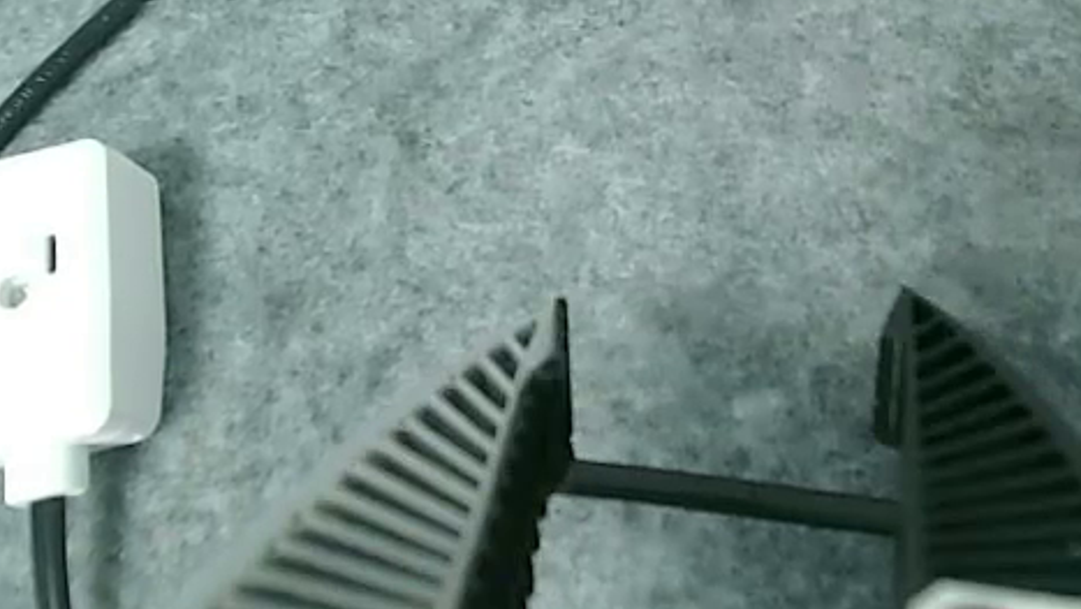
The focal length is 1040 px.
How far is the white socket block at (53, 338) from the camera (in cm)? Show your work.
Actual size ≈ 5.4 cm
Edge pixels: (53, 149), (53, 494)
Apparent size = 494 - 149 = 345 px
Distance = focal length * actual size / apparent size = 1040 * 5.4 / 345 = 16.3 cm
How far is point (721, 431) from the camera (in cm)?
16.4
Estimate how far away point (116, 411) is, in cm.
16.1
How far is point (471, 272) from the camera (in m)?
0.178
